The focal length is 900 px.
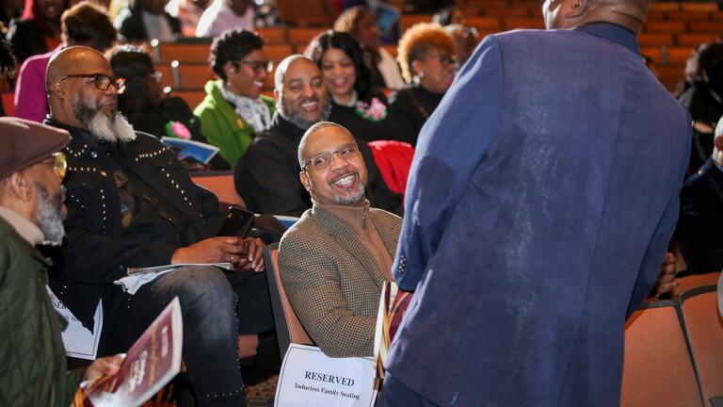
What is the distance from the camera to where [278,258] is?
3.08 m

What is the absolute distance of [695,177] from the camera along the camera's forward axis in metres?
4.41

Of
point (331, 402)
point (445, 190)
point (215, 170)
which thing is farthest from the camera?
point (215, 170)

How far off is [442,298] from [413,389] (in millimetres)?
228

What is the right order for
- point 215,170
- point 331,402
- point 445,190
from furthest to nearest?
1. point 215,170
2. point 331,402
3. point 445,190

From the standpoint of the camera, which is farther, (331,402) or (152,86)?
(152,86)

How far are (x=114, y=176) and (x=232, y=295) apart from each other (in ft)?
2.54

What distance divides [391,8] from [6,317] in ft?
25.6

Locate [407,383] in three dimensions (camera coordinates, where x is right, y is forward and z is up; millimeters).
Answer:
(107, 2119, -424)

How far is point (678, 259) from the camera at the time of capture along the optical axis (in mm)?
4422

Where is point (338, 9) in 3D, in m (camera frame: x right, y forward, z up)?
(-0.26, 10.23, 2.20)

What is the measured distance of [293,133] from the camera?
14.9ft

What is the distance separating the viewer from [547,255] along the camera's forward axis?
80.7 inches

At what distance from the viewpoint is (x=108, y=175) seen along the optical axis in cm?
356

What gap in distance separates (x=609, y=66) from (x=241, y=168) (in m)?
2.57

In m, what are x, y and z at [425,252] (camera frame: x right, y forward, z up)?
(0.16, 2.17, -0.12)

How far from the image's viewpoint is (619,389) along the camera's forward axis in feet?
7.23

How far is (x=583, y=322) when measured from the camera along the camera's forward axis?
208cm

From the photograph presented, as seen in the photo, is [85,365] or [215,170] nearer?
[85,365]

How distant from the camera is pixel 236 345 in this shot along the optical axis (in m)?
3.20

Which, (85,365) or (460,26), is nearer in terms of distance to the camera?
(85,365)

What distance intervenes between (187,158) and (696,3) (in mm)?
11837

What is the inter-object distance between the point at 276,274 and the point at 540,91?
1398 millimetres
